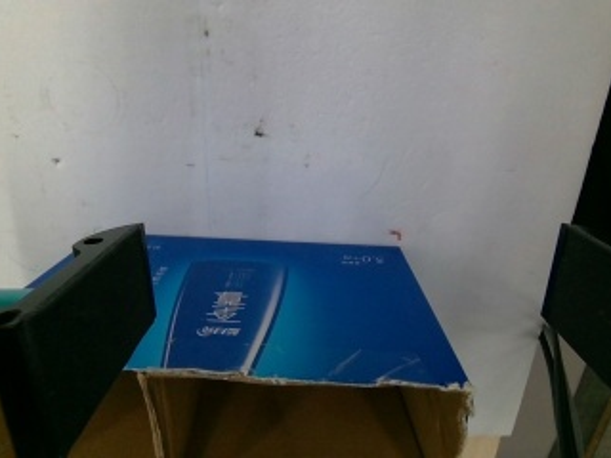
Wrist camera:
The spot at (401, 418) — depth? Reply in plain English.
Somewhere near 28.9 centimetres.
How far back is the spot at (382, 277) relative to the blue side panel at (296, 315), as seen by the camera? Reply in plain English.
Depth difference is 5.1 centimetres.
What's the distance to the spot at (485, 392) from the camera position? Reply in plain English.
Looks like 40.4 centimetres.
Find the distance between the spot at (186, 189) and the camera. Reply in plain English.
Depth: 32.5 centimetres.
